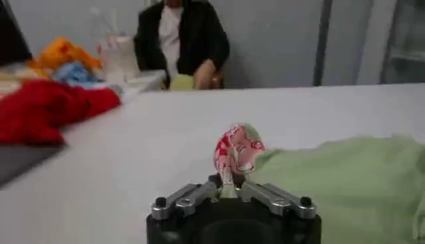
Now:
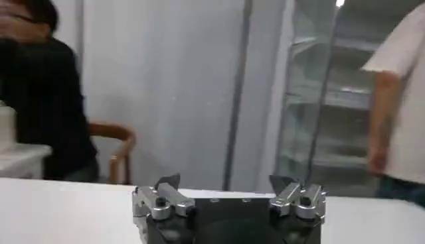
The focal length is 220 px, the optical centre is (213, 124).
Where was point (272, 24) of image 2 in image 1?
out of view
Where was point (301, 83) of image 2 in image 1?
out of view
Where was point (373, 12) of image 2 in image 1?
out of view
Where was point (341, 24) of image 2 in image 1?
out of view
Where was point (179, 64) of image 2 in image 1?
out of view
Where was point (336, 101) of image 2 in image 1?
out of view
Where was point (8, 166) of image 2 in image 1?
[147, 85]
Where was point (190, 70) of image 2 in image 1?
out of view
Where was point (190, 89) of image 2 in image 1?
out of view
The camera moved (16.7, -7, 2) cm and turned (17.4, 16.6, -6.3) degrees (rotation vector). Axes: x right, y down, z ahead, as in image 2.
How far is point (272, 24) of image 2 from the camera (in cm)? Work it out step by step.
Same point in image 1: out of view, so can't triangulate
Estimated depth: about 177.4 cm
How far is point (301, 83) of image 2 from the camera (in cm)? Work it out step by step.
Same point in image 1: out of view, so can't triangulate
Estimated depth: about 137.6 cm
